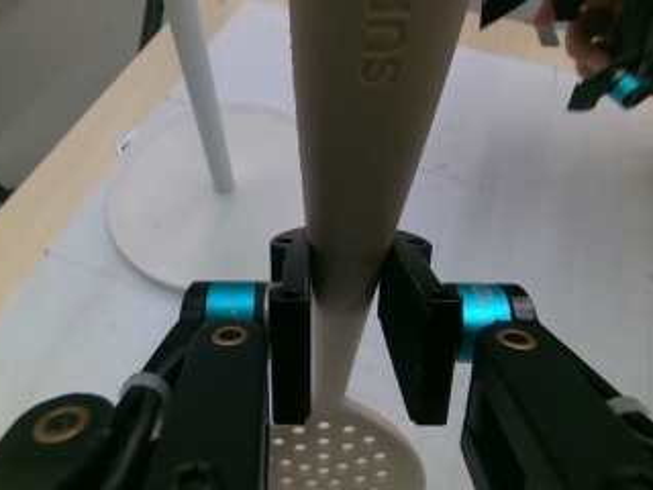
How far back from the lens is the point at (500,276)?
roughly 36.6 centimeters

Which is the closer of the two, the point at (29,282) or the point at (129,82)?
the point at (29,282)

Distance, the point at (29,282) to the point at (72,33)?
roughly 156.6 centimeters

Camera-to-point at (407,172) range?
roughly 7.9 centimeters

